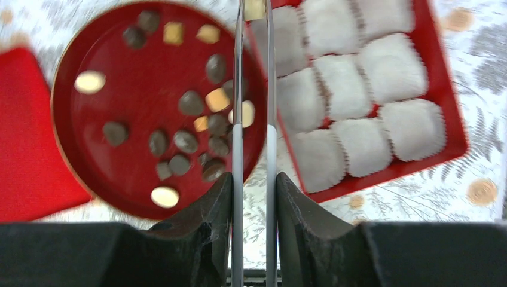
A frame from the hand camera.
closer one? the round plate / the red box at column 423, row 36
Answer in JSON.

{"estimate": "red box"}

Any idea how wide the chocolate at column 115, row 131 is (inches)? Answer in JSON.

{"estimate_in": 1.3}

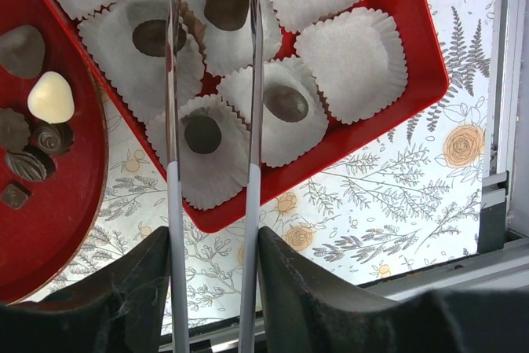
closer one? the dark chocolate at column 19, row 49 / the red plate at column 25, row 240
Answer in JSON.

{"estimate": "dark chocolate"}

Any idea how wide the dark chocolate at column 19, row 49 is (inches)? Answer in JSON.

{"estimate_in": 1.3}

